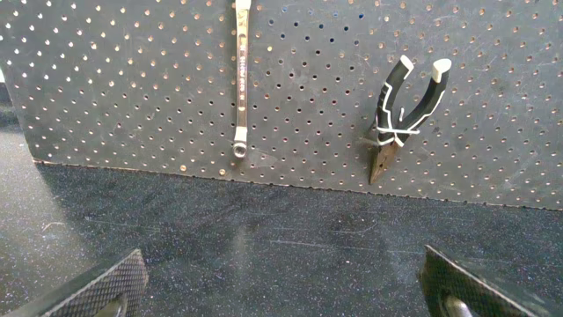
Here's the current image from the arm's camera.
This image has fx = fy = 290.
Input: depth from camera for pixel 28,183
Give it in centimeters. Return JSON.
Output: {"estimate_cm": 35}
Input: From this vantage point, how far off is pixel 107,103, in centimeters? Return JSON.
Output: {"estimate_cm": 35}
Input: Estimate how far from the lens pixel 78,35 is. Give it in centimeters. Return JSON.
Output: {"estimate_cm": 31}
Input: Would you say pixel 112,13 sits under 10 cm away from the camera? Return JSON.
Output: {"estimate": false}
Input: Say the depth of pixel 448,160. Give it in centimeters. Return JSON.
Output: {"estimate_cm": 35}
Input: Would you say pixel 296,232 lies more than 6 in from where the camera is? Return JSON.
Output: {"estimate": true}
